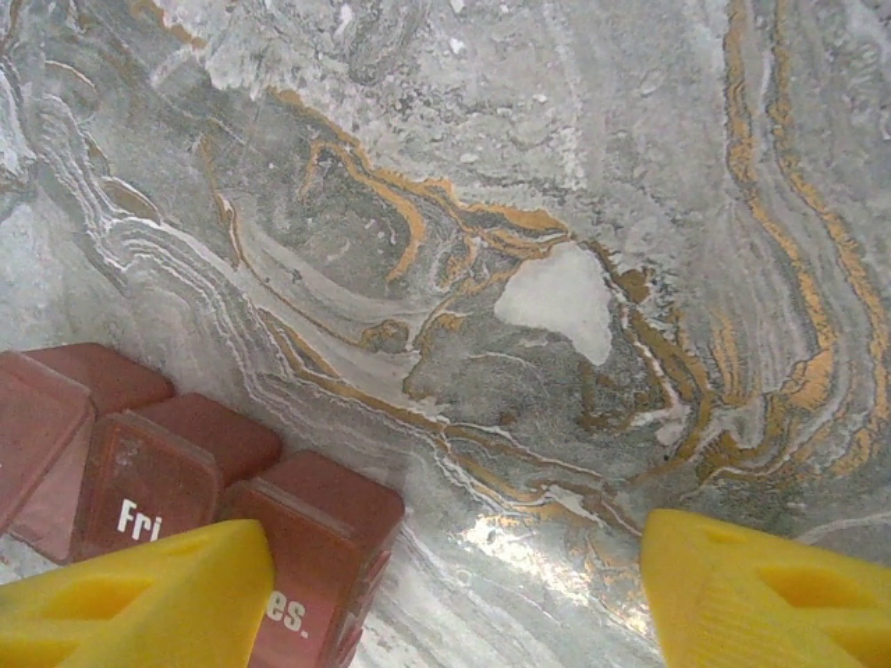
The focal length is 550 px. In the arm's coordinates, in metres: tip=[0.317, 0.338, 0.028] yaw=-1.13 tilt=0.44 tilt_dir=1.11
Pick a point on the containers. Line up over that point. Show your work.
Containers: at (181, 473)
Spot straight below the gripper: (471, 509)
Error right in the image ≈ -0.046 m
Error up in the image ≈ 0.012 m
Image right, in the arm's axes = (cos(yaw), sin(yaw)) = (cos(-1.13), sin(-1.13)) = (0.427, -0.904)
Image up, in the arm's axes = (-sin(yaw), cos(yaw)) = (0.904, 0.427)
Move = error right · image right + error up · image up = -0.046 · (0.427, -0.904) + 0.012 · (0.904, 0.427) = (-0.009, 0.047) m
New position = tip + move = (0.317, 0.338) + (-0.009, 0.047) = (0.308, 0.385) m
Length of the move = √((-0.009)² + 0.047²) = 0.048 m
Lined up to begin with (within 0.02 m)? 0.048 ≥ 0.02, so no
